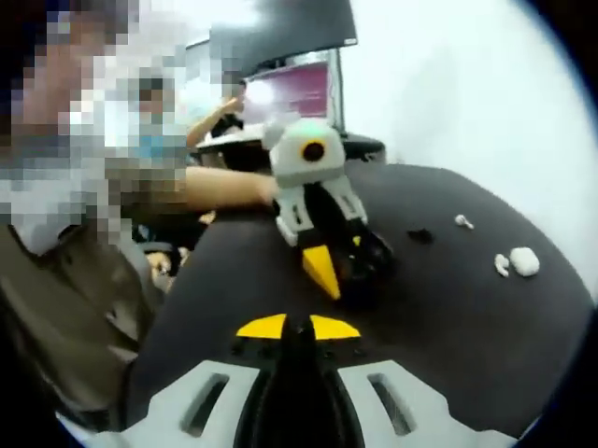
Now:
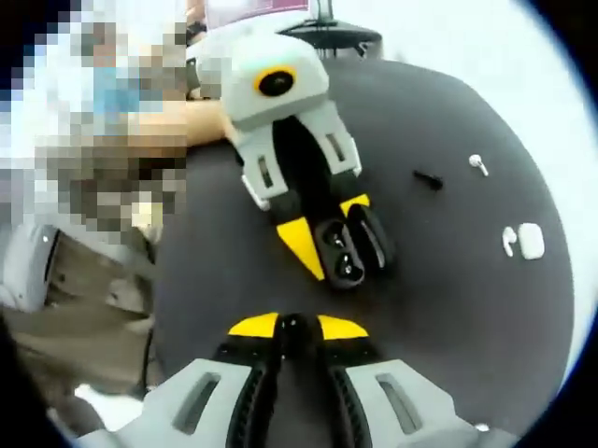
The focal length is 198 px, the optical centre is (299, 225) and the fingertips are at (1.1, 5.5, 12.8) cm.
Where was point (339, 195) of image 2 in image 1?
[352, 232]
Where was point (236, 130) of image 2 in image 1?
[278, 186]
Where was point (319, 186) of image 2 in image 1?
[336, 229]
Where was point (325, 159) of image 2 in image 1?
[341, 210]
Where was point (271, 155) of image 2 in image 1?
[302, 204]
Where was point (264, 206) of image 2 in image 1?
[293, 240]
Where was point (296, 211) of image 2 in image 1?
[319, 241]
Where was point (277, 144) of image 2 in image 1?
[306, 199]
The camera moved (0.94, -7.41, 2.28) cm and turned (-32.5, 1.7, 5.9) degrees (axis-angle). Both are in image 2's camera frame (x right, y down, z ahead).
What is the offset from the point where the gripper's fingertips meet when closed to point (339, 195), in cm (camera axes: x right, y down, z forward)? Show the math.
Same point in image 1: (352, 232)
Lens distortion: small
Corrected for the turn = (352, 232) rotated by (32.5, -1.7, -5.9) degrees = (348, 102)
Shift in y = 102 - 195 = -93 px
Pixels from centre = 102 - 225 = -123 px
Depth = (focal length · move down - pixels from centre · move ahead) / shift = (198 · (-7.41) - (-123) · 2.28) / (-93) = (-1467.18 - (-280.44)) / (-93) = -1186.74 / (-93) = 12.8 cm
Right of the camera = (x - centre x) · depth / focal length = (339 - 299) · 12.8 / 198 = 2.6 cm
Down from the camera = (y - centre y) · depth / focal length = (195 - 225) · 12.8 / 198 = -1.9 cm
From the fingertips = (right, down, depth) - fingertips = (2.6, -1.9, 12.8) - (1.1, 5.5, 12.8) = (1.5, -7.4, 0.0) cm
Between the fingers? no
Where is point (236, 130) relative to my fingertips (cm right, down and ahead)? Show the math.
Same point in image 1: (278, 186)
Lens distortion: too large to triangulate
Estimated depth ≈ 14.2 cm
Right of the camera ≈ -5.1 cm
Down from the camera ≈ -7.8 cm
From the fingertips = (right, down, depth) - fingertips = (-5.1, -7.8, 14.2) - (1.1, 5.5, 12.8) = (-6.2, -13.3, 1.4) cm
Between the fingers? no
